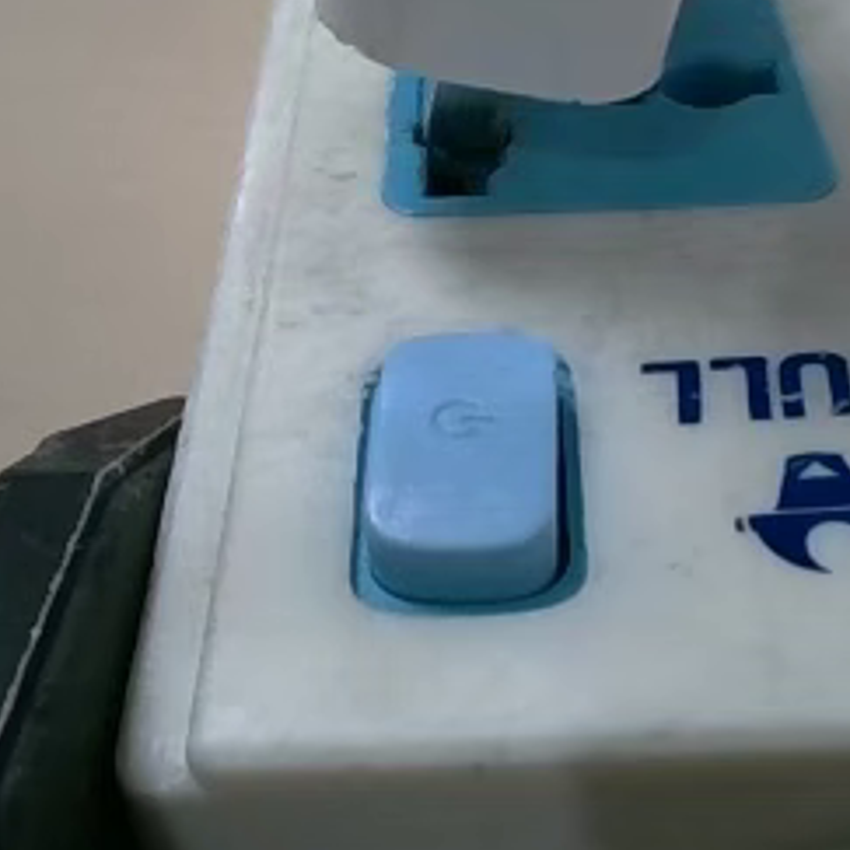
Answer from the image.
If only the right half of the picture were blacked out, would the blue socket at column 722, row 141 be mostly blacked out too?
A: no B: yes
B
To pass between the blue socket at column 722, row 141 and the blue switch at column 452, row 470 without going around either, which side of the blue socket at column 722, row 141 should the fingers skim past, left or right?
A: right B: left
B
